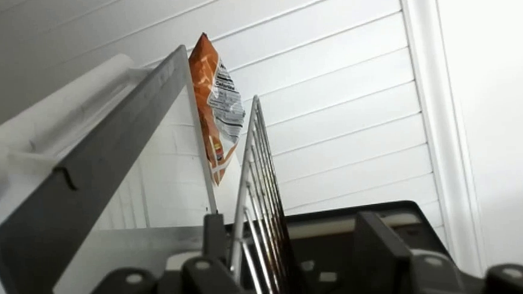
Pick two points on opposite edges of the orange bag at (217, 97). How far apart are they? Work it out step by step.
Physical span: about 14.1 cm
Endpoints: (206, 35), (230, 160)
Span in pixels = sqrt((230 - 206)^2 + (160 - 35)^2) = 127 px
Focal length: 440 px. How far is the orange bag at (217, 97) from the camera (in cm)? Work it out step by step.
Depth = focal length * physical span / span in pixels = 440 * 14.1 / 127 = 48.9 cm
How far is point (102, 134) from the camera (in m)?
0.177
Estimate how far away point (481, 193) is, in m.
1.104
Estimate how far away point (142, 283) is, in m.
0.114
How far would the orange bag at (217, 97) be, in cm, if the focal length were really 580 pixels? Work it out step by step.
Depth = focal length * physical span / span in pixels = 580 * 14.1 / 127 = 64.4 cm
